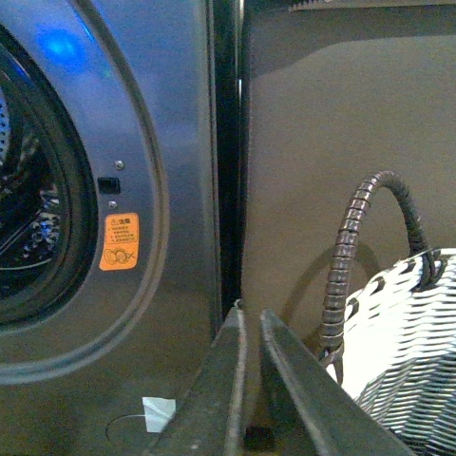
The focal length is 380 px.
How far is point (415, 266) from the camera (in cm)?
27.7
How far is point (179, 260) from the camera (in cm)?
34.4
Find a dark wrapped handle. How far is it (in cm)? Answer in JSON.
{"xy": [352, 247], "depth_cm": 19.9}
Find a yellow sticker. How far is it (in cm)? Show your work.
Location: (119, 240)
Endpoints: (104, 242), (139, 242)
Size in the image = 139 − 104 = 35 px
Physical size ≈ 3.3 cm
Distance = focal length × physical size / size in the image = 380 × 3.3 / 35 = 35.8 cm
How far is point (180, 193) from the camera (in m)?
0.31
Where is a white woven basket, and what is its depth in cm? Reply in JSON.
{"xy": [446, 351], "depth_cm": 35.5}
